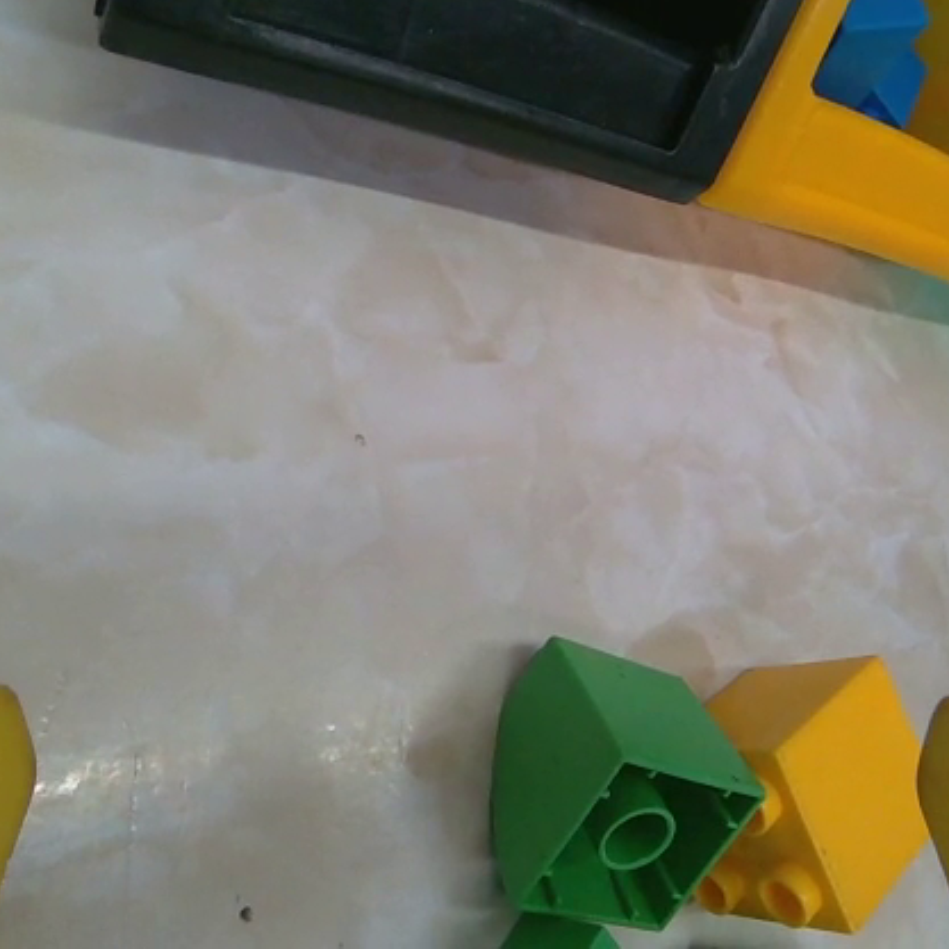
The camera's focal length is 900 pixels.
(1) Spin the picture half a turn in its own plane. Which side of the yellow lego located at (824, 731) is the green lego located at (622, 790) on then, left or right?
Solution: right
(2) Which side of the green lego located at (622, 790) is the midpoint between the yellow lego located at (824, 731) and the green lego located at (622, 790), right or left?
Solution: right
